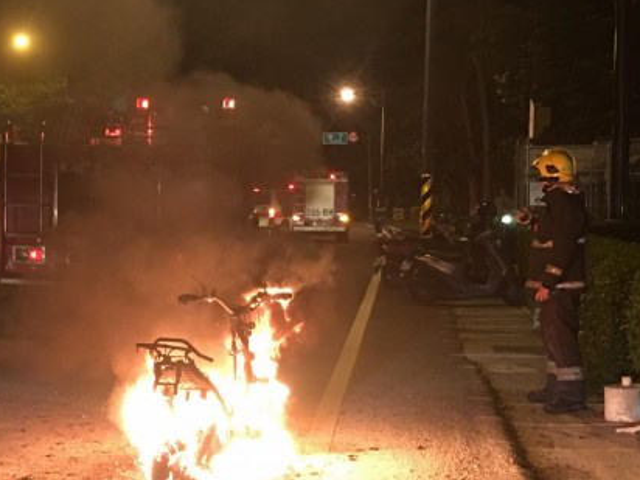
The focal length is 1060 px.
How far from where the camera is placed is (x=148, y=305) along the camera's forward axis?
42.8 feet

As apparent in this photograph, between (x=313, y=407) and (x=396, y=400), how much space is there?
721 millimetres

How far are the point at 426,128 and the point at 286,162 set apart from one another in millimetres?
10896

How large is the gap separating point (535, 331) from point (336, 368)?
11.2ft

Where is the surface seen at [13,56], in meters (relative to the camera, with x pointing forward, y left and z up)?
(26.94, 7.85, 4.69)

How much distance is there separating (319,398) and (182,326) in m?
3.51

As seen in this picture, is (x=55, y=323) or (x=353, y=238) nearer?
(x=55, y=323)

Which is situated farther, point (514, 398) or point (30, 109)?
point (30, 109)

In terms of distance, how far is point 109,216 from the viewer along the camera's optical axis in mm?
12780

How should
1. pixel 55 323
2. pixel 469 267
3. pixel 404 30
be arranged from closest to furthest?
pixel 55 323 → pixel 469 267 → pixel 404 30

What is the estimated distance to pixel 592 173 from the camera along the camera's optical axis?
1975 centimetres

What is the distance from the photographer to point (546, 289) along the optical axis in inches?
299

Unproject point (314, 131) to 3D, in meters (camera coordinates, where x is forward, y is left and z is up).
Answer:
(13.63, 0.07, 1.39)

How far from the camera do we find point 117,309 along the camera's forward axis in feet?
42.6

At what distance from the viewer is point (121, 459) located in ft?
20.4

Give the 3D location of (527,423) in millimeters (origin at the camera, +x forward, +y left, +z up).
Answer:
(7376, -1423, -1259)

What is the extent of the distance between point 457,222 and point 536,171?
50.1 feet

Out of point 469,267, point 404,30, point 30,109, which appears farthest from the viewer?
point 404,30

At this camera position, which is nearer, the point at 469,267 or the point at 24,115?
the point at 469,267

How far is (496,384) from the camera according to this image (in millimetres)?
8894

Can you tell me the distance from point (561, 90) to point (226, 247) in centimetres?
1312

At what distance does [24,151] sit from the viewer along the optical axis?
1332 cm

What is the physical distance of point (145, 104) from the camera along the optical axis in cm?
1321
